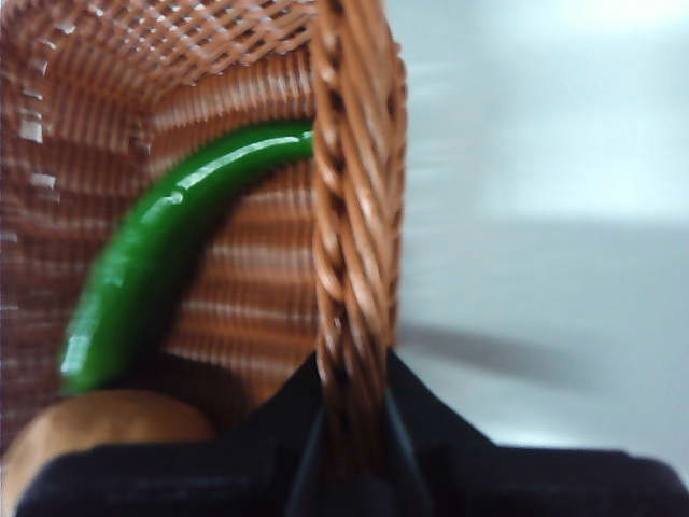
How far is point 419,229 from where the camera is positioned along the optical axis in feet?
0.631

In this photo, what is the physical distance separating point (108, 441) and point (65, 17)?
171 mm

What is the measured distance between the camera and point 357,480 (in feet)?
0.299

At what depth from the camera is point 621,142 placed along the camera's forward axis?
6.28 inches

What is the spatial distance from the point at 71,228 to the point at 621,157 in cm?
23.1

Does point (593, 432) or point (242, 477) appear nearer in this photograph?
point (242, 477)

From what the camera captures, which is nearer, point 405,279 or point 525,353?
point 525,353

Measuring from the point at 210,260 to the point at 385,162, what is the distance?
0.451 ft

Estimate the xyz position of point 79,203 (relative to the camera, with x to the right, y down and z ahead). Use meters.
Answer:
(-0.129, -0.026, 0.230)

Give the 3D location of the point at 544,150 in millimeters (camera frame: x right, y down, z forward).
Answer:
(67, -38, 171)

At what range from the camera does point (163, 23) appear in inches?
7.89

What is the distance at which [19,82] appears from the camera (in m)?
0.211

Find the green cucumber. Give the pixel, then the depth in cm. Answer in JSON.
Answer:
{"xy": [151, 269], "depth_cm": 20.5}

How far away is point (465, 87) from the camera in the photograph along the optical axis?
0.189 m

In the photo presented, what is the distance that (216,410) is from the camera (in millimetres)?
200

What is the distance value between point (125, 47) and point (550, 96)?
17.9cm

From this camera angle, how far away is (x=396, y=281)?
12.8 cm

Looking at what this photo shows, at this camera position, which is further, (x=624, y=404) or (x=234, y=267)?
(x=234, y=267)
